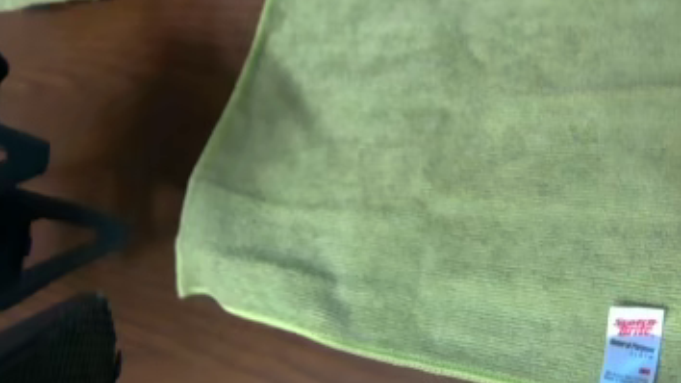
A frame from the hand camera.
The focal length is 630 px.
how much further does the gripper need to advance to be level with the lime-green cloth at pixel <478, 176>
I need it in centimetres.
I'd say 20.2 cm.
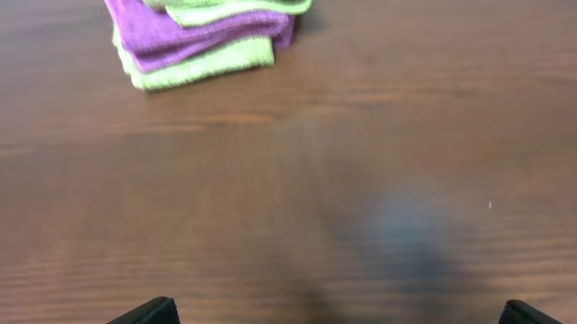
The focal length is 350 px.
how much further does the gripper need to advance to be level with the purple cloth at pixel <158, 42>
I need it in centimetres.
I'd say 26.7 cm.
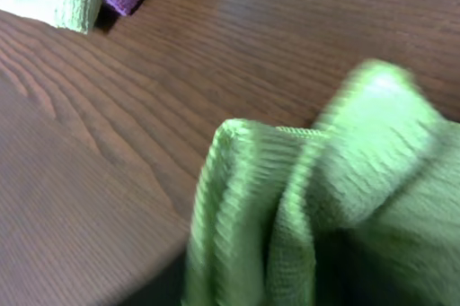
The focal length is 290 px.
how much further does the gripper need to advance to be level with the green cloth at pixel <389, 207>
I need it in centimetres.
I'd say 3.9 cm.
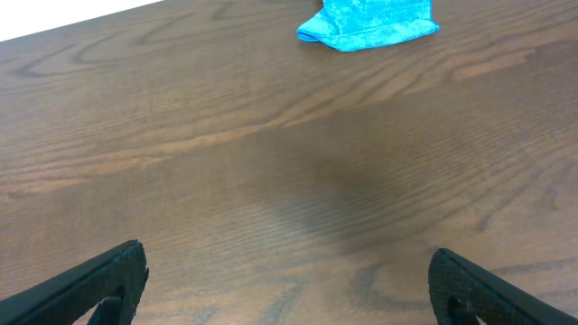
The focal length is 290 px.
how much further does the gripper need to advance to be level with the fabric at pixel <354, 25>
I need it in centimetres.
I'd say 38.4 cm.
